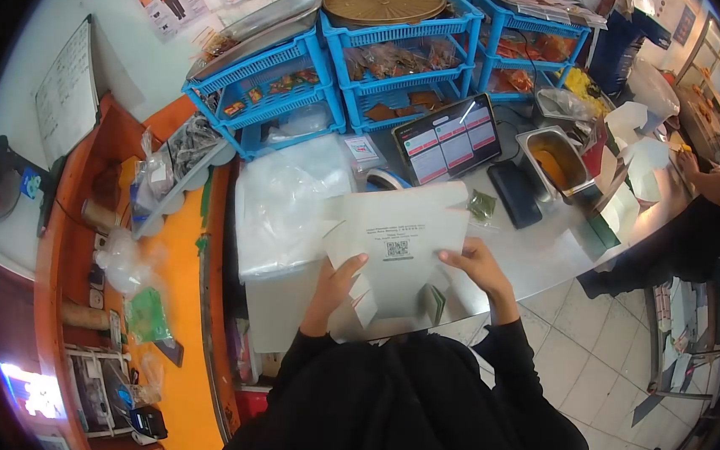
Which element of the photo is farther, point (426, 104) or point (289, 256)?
point (426, 104)

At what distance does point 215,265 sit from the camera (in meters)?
0.654

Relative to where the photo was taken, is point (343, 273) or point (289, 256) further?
point (289, 256)

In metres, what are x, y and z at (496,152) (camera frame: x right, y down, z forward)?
(0.329, -0.176, 0.552)

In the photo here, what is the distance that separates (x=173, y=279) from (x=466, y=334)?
1.283 metres

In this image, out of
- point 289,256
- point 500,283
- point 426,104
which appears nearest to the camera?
point 500,283

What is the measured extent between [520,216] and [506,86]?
40.4cm

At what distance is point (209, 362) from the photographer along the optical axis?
525 mm

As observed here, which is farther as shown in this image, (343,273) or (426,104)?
(426,104)

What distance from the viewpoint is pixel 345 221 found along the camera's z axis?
0.965ft

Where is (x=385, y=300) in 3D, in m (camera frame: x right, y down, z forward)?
(0.044, 0.136, 0.453)

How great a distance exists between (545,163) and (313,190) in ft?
1.845

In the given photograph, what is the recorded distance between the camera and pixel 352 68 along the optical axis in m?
0.498

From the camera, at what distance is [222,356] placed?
578 millimetres

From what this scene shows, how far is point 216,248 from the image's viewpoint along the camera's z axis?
674 mm

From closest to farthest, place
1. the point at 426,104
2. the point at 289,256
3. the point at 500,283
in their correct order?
1. the point at 500,283
2. the point at 289,256
3. the point at 426,104

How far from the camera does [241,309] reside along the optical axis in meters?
0.989

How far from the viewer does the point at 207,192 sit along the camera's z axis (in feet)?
2.249

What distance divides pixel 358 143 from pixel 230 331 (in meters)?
0.904

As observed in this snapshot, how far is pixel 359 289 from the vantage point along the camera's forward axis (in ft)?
1.257

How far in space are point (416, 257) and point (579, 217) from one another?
48.4 cm

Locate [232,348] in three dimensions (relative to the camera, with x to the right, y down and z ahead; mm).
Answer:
(-536, 511, 903)

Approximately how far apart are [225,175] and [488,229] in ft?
2.573
